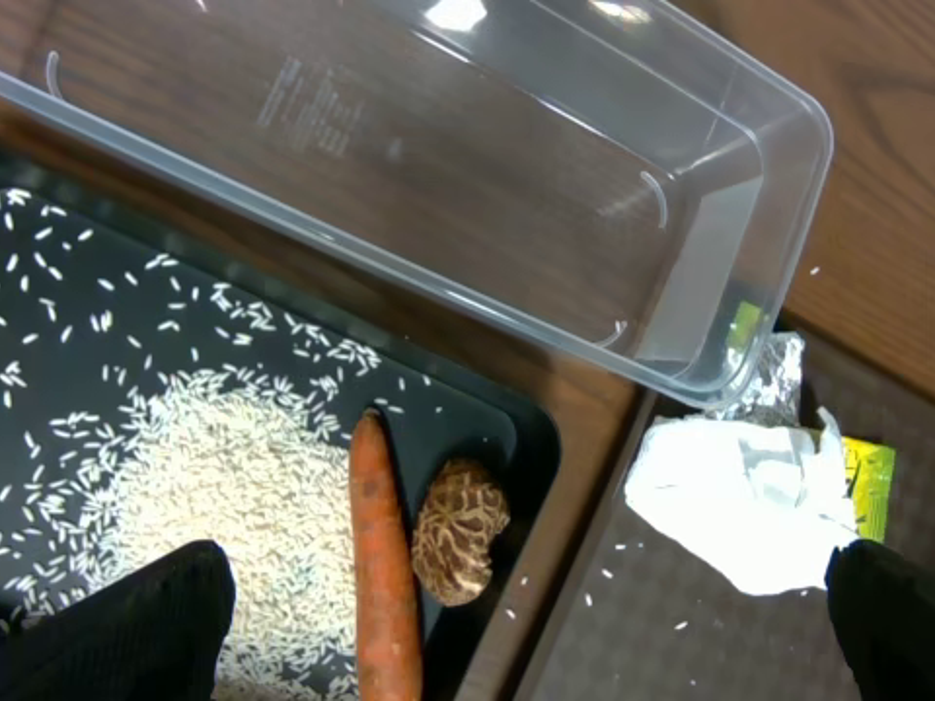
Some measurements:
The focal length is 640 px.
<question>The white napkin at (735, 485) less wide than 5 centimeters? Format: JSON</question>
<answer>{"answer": false}</answer>
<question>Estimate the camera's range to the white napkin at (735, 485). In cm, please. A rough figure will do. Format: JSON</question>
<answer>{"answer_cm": 31}</answer>
